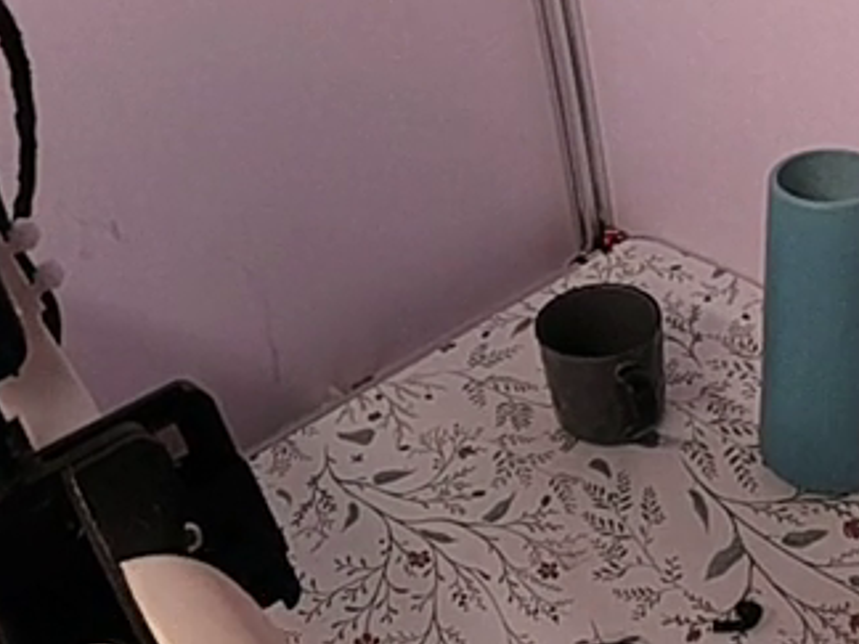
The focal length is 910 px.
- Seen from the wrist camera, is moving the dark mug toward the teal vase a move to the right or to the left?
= right
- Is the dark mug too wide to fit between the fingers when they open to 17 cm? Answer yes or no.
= no
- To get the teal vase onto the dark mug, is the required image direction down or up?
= down
